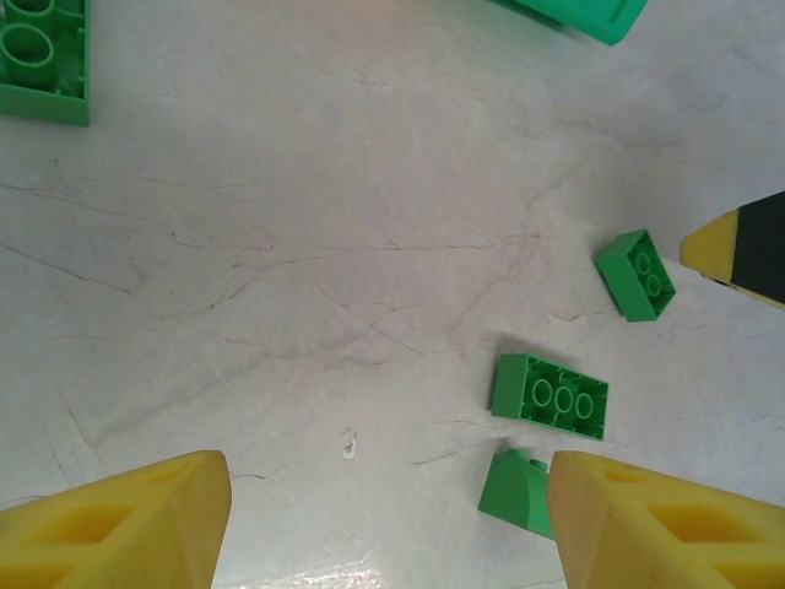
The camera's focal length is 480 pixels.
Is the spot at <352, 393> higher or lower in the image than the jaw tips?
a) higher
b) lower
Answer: a
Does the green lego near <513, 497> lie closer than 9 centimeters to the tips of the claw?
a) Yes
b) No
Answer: b
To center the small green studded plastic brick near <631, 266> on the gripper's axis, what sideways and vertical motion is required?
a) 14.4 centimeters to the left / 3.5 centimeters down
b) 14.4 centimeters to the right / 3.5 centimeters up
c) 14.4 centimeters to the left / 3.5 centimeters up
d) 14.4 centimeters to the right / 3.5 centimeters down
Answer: d
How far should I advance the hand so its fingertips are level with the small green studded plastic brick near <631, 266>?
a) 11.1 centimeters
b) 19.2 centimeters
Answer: b
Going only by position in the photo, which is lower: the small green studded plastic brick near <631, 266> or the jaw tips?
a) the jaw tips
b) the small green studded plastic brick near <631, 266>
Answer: a
